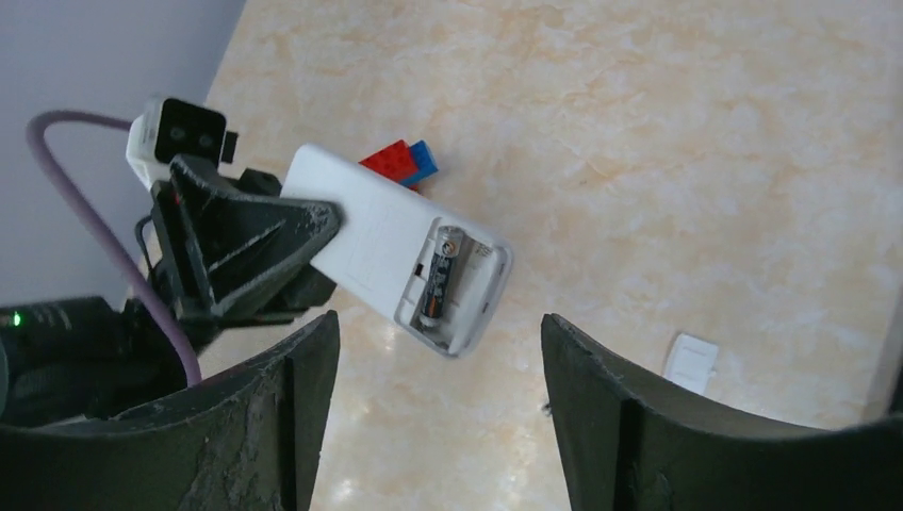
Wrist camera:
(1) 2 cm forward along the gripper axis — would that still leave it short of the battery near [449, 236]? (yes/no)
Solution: Yes.
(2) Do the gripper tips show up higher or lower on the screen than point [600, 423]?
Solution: Higher.
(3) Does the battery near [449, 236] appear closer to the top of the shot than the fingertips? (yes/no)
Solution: Yes.
